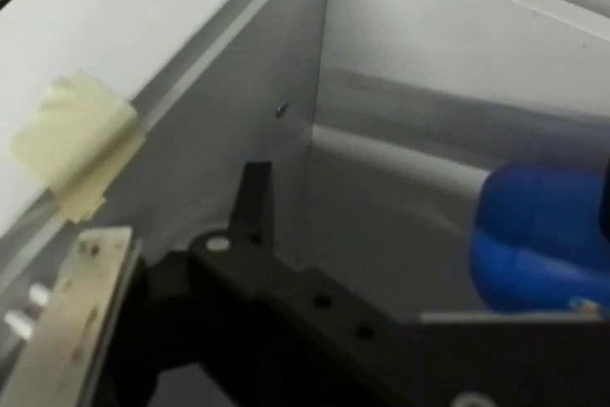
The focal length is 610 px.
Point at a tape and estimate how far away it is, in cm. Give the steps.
Position in the image: (77, 144)
Endpoints: (46, 187), (112, 92)
Apparent size = √((112 − 46)² + (187 − 92)²) = 116 px
Physical size ≈ 2.5 cm
Distance from the camera = focal length × physical size / apparent size = 610 × 2.5 / 116 = 13.1 cm
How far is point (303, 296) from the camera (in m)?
0.094
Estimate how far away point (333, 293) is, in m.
0.095
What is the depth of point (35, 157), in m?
0.124
